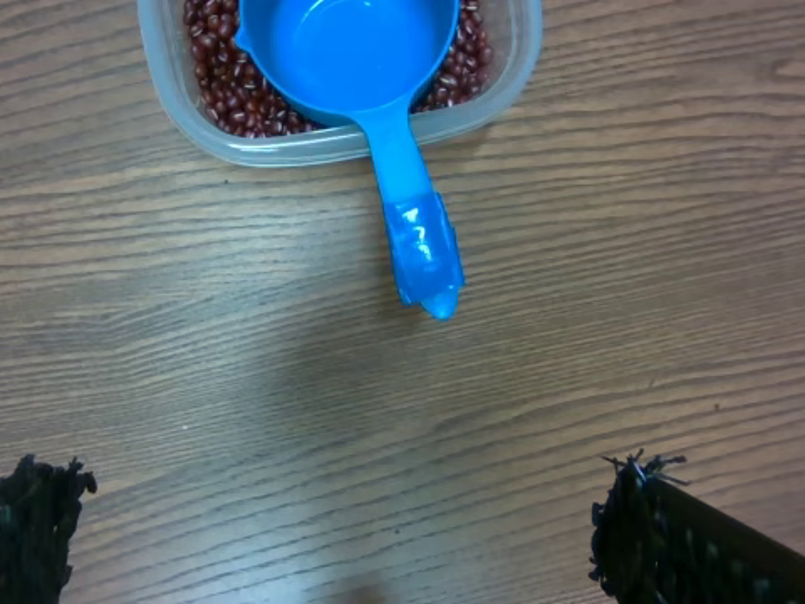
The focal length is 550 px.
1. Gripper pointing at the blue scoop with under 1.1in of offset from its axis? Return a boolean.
false
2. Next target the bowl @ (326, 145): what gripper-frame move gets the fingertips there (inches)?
left 0.4in, up 1.4in and forward 6.1in
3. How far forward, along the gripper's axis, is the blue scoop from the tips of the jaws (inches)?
roughly 8.1in
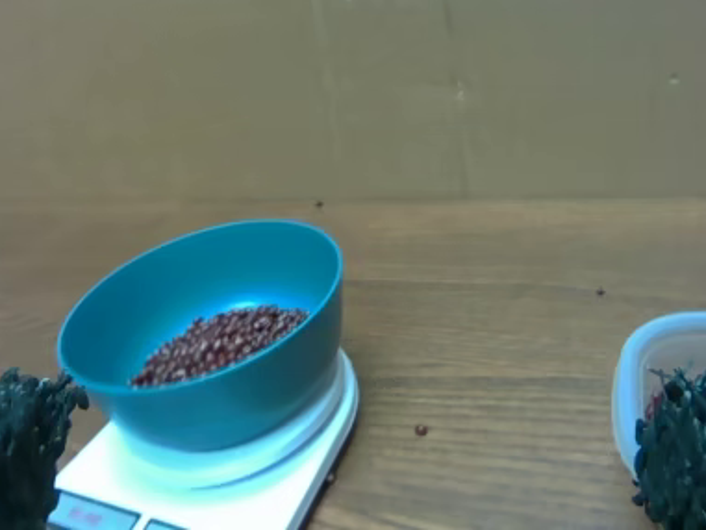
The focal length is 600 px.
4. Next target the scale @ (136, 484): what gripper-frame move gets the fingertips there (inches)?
left 5.0in, down 8.4in and forward 6.3in
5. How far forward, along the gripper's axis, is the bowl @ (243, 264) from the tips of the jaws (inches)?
roughly 11.8in
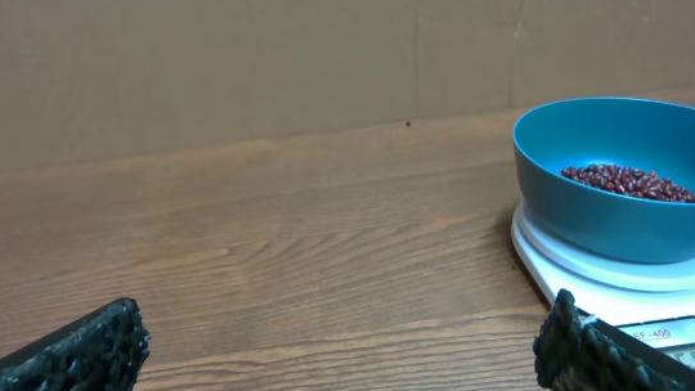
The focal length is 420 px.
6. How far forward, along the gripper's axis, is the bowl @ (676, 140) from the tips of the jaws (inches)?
roughly 9.9in
